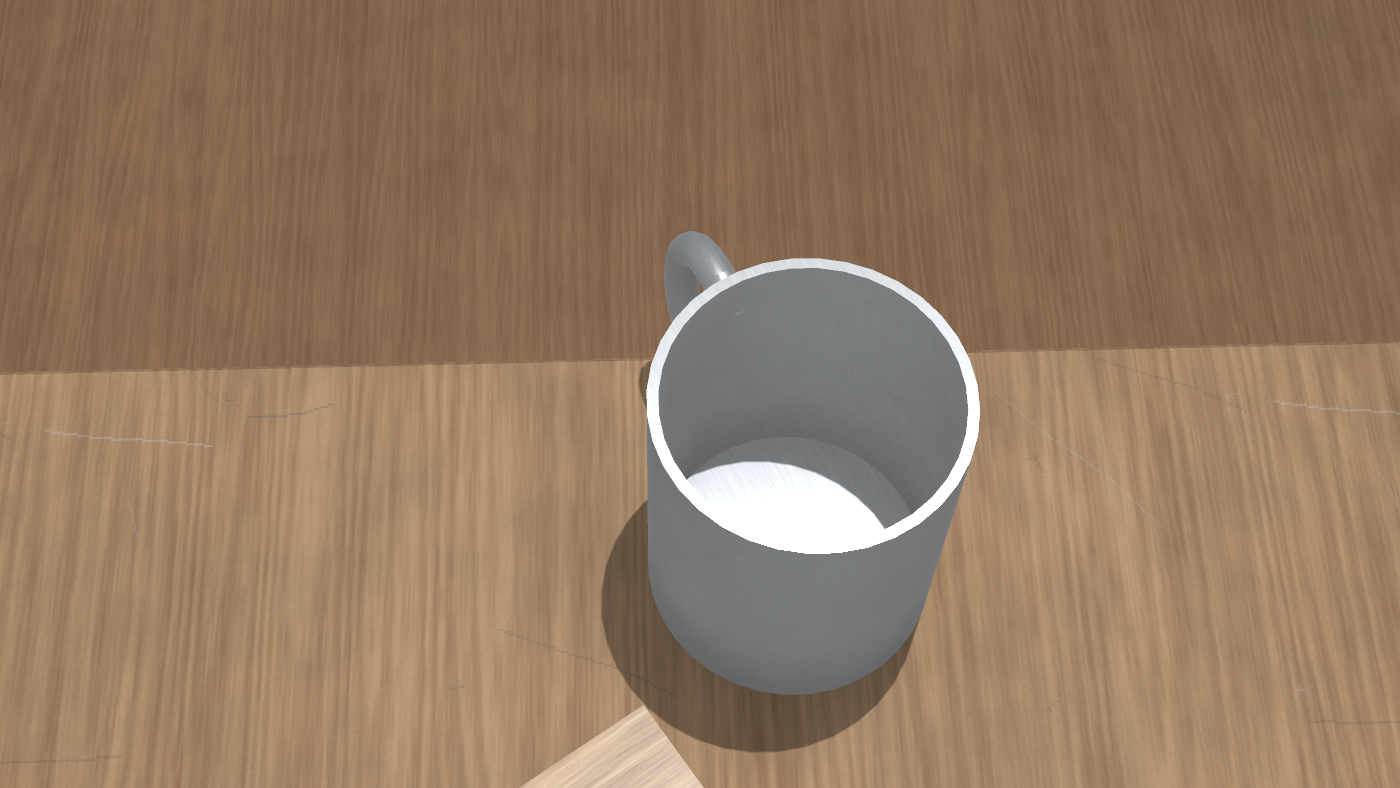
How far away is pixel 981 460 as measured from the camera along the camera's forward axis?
60.5 cm

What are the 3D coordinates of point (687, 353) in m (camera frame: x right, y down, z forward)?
(-0.003, -0.011, 0.524)

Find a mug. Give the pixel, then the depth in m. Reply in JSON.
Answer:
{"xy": [800, 455], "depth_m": 0.601}

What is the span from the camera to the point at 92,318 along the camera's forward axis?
153.7 centimetres

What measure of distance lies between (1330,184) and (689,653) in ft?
3.92

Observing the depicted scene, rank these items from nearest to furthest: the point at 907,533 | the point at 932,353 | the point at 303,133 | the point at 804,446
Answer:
the point at 907,533
the point at 932,353
the point at 804,446
the point at 303,133

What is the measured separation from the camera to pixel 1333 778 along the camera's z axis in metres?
0.56

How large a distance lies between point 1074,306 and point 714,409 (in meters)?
1.03

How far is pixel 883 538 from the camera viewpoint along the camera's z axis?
481 millimetres

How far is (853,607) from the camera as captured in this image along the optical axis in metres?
0.51

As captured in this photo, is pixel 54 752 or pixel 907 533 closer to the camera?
pixel 907 533

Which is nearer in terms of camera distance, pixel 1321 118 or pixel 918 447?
pixel 918 447

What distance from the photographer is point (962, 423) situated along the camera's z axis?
0.51 m

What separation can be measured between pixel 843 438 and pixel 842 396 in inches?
1.00

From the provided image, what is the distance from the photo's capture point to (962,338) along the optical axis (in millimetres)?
1544

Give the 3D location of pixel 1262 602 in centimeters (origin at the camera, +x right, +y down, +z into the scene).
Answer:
(16.7, 6.2, 58.5)

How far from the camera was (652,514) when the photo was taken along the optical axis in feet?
1.75

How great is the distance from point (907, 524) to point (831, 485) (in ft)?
0.37
